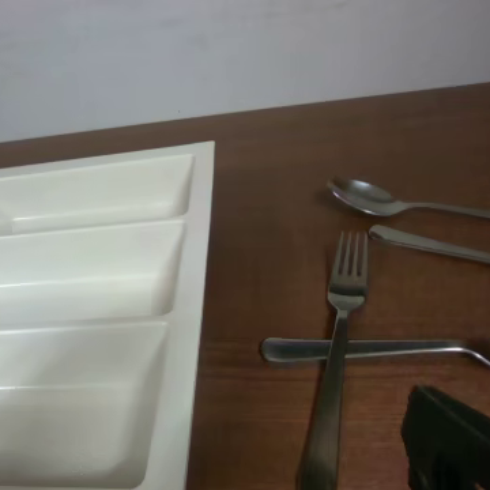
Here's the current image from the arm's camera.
The left/right displacement of the shiny metal utensil at (372, 199) relative to the tool tip is 15.9 cm to the right.
The TCP must translate sideways to align with the fork at (347, 287), by 11.7 cm to the right.
The distance between the camera and the shiny metal utensil at (372, 199) comes out to 39.2 cm.
